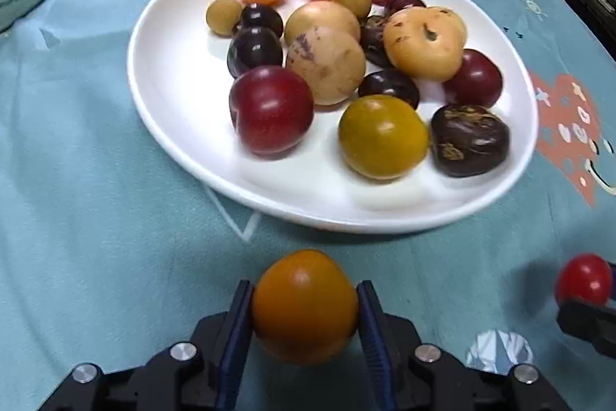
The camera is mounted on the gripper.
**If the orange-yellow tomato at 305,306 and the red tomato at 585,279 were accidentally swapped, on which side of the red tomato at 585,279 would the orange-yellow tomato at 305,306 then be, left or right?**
right

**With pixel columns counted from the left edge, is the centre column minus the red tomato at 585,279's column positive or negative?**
negative

